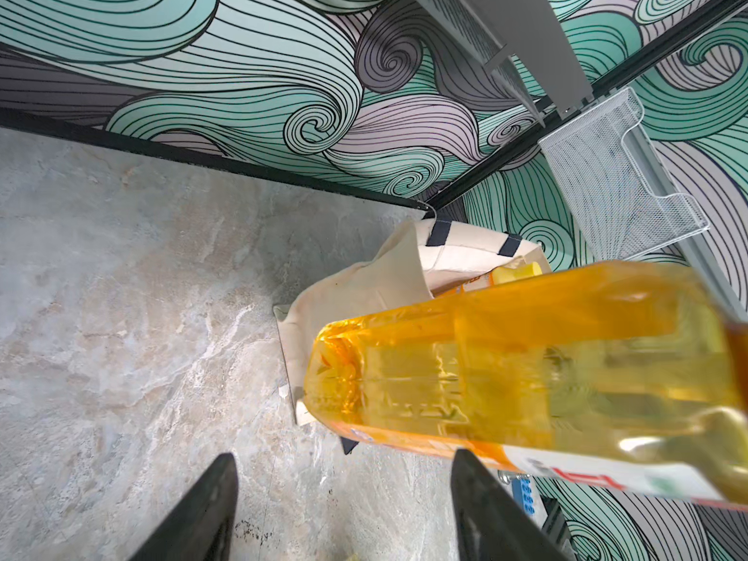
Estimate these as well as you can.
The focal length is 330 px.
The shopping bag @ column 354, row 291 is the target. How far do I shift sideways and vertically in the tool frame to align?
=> right: 0.010 meters / down: 0.071 meters
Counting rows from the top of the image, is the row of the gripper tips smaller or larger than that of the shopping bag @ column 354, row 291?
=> larger
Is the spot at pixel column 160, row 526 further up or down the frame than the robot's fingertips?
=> down
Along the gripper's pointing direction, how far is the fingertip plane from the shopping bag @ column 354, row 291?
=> 0.221 meters
